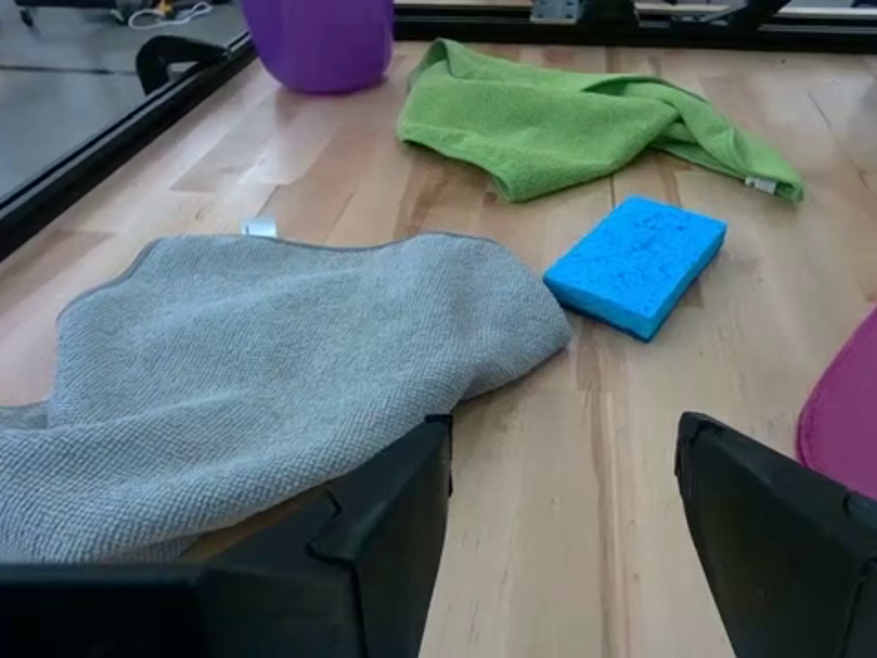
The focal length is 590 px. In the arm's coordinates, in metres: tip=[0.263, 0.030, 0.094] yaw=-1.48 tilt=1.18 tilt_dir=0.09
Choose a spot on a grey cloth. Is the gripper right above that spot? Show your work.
Grey cloth: at (236, 373)
Where the gripper would land: below the picture
Gap right in the picture ≈ -0.133 m
Gap up in the picture ≈ 0.114 m
Picture right, in the arm's axes = (cos(yaw), sin(yaw)) = (cos(-1.48), sin(-1.48)) = (0.091, -0.996)
Picture up, in the arm's axes = (-sin(yaw), cos(yaw)) = (0.996, 0.091)
Move = gap right × picture right + gap up × picture up = -0.133 × (0.091, -0.996) + 0.114 × (0.996, 0.091) = (0.101, 0.143) m
Goal = tip + move = (0.263, 0.030) + (0.101, 0.143) = (0.364, 0.173) m
Distance to move = √(0.101² + 0.143²) = 0.175 m
Lined up (within 0.02 m)? 0.175 ≥ 0.02, so no
